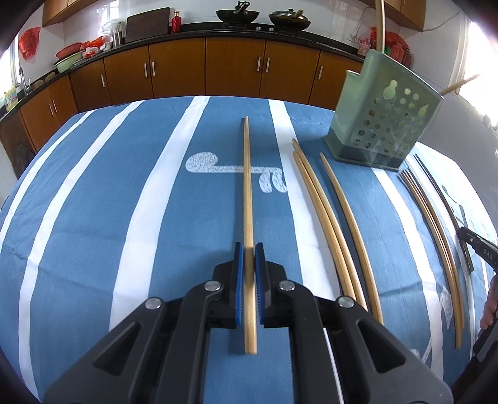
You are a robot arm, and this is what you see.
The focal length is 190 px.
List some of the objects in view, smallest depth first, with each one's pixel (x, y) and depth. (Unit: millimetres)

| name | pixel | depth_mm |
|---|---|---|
| wooden cabinet | [128, 72] | 890 |
| wooden cabinet | [177, 66] | 955 |
| wooden cabinet | [234, 66] | 1015 |
| wooden cabinet | [289, 70] | 1048 |
| wooden cabinet | [330, 74] | 1060 |

